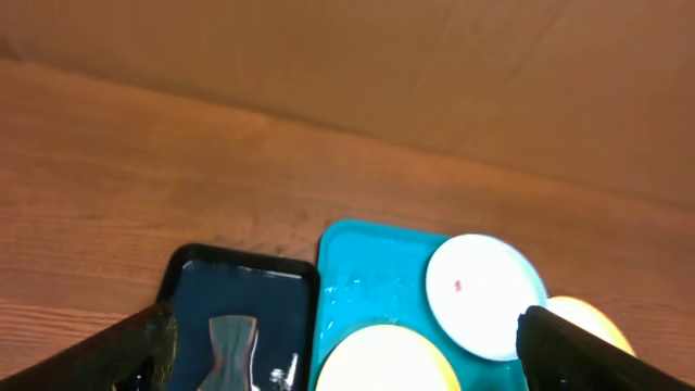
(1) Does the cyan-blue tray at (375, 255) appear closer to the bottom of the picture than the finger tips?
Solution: No.
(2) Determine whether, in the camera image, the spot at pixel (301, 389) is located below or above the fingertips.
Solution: Below.
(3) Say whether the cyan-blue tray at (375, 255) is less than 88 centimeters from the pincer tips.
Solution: Yes.
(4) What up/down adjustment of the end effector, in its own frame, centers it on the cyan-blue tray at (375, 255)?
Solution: Down: 24.4 centimeters.
